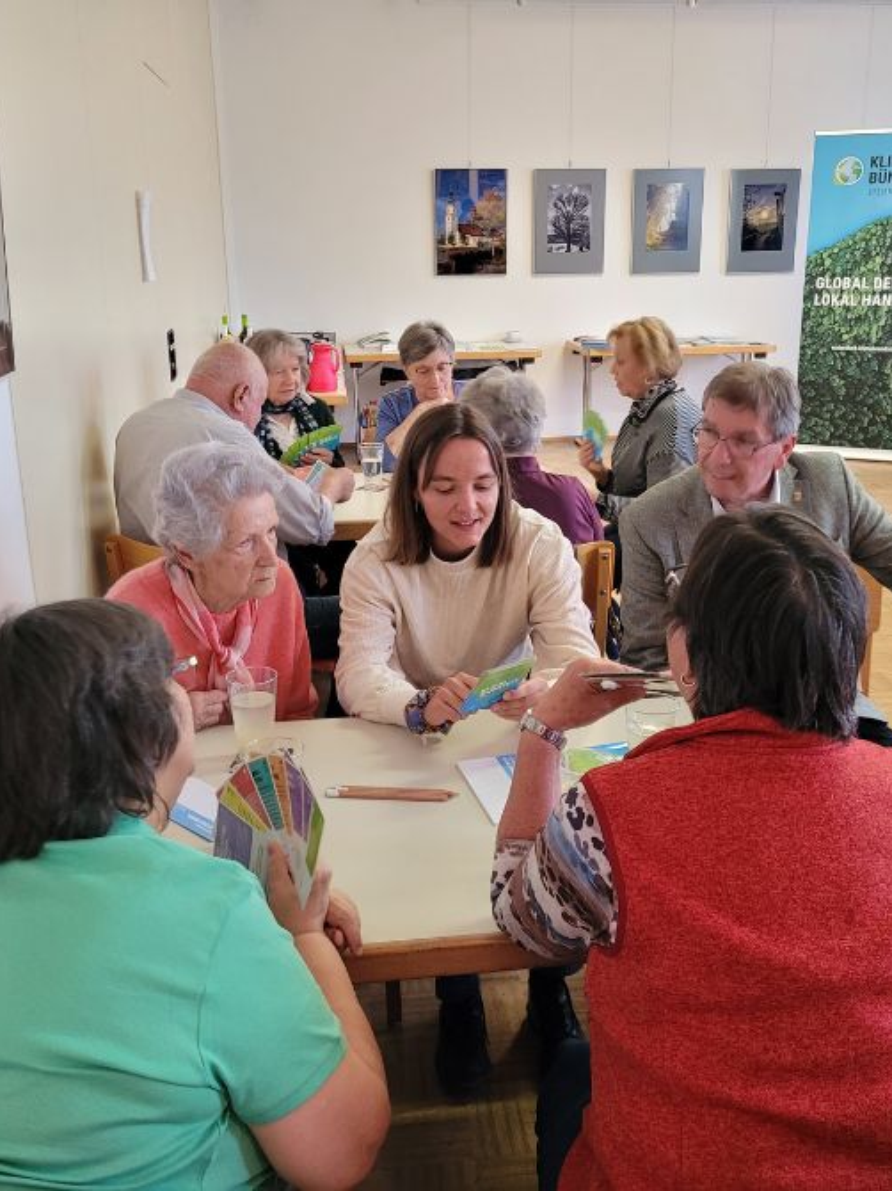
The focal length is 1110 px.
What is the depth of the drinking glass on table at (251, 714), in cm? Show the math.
Opposite edges: (249, 666), (249, 753)
Real span ≈ 15.9 cm
Span in pixels = 753 - 666 = 87 px
Depth = focal length · real span / span in pixels = 1110 · 15.9 / 87 = 202.9 cm
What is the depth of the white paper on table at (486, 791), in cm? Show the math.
Opposite edges: (491, 755), (491, 824)
Real span ≈ 11.6 cm
Span in pixels = 824 - 755 = 69 px
Depth = focal length · real span / span in pixels = 1110 · 11.6 / 69 = 186.6 cm
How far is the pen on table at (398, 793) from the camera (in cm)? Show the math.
Opposite edges: (324, 792), (453, 795)
Real span ≈ 21.3 cm
Span in pixels = √((453 - 324)² + (795 - 792)²) = 129 px
Depth = focal length · real span / span in pixels = 1110 · 21.3 / 129 = 183.3 cm
